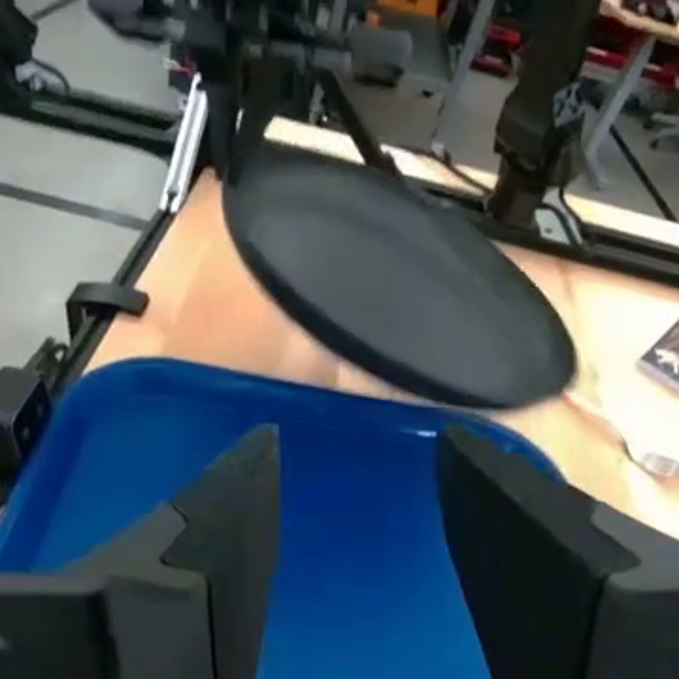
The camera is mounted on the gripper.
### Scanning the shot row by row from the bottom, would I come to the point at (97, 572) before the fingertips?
Yes.

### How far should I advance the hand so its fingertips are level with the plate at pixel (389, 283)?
25.6 cm ahead.

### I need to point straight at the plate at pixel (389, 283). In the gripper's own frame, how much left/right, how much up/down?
Move the gripper 4.4 cm to the right and 3.8 cm down.

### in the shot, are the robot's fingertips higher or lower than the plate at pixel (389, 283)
In the shot, the robot's fingertips appear lower than the plate at pixel (389, 283).

